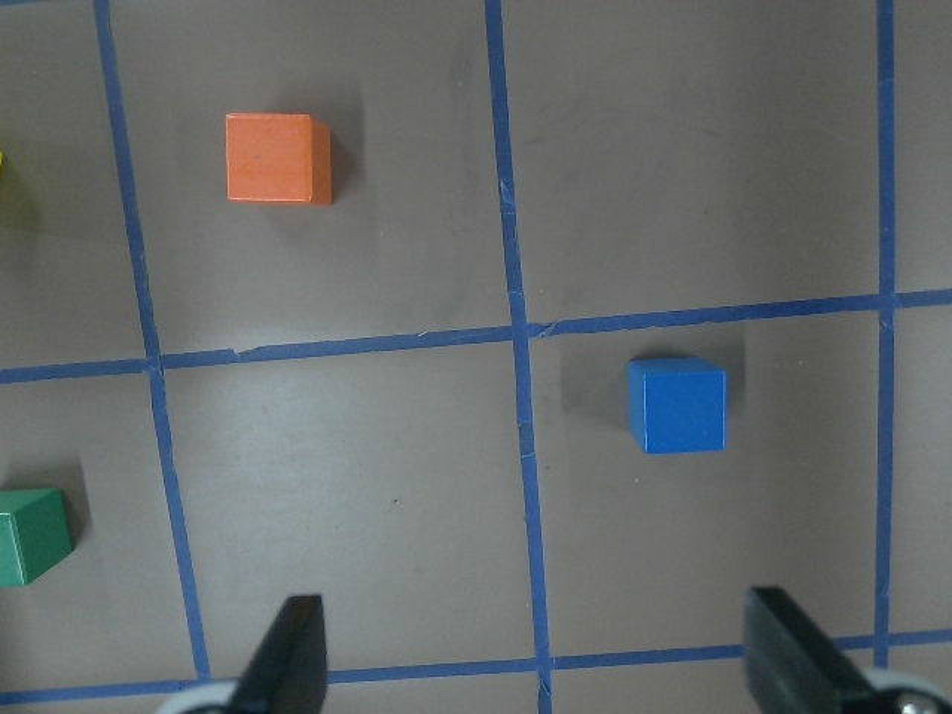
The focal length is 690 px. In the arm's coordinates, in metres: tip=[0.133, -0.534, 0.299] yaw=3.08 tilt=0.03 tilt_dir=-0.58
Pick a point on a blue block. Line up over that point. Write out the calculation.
Blue block: pixel (677, 405)
Where the gripper would land: (510, 399)
Error right in the image ≈ 0.098 m
Error up in the image ≈ 0.002 m
Image right, in the arm's axes = (cos(yaw), sin(yaw)) = (cos(3.08), sin(3.08)) = (-0.998, 0.062)
Image up, in the arm's axes = (-sin(yaw), cos(yaw)) = (-0.062, -0.998)
Move = error right × image right + error up × image up = 0.098 × (-0.998, 0.062) + 0.002 × (-0.062, -0.998) = (-0.098, 0.004) m
Target = tip + move = (0.133, -0.534) + (-0.098, 0.004) = (0.035, -0.530) m
Length of the move = √((-0.098)² + 0.004²) = 0.098 m
Already lined up (within 0.02 m)? 0.098 ≥ 0.02, so no
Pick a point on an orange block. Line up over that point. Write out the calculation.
Orange block: pixel (277, 156)
Where the gripper would land: (510, 399)
Error right in the image ≈ -0.131 m
Error up in the image ≈ 0.151 m
Image right, in the arm's axes = (cos(yaw), sin(yaw)) = (cos(3.08), sin(3.08)) = (-0.998, 0.062)
Image up, in the arm's axes = (-sin(yaw), cos(yaw)) = (-0.062, -0.998)
Move = error right × image right + error up × image up = -0.131 × (-0.998, 0.062) + 0.151 × (-0.062, -0.998) = (0.121, -0.159) m
Target = tip + move = (0.133, -0.534) + (0.121, -0.159) = (0.254, -0.693) m
Length of the move = √(0.121² + (-0.159)²) = 0.200 m
Already lined up (within 0.02 m)? 0.200 ≥ 0.02, so no
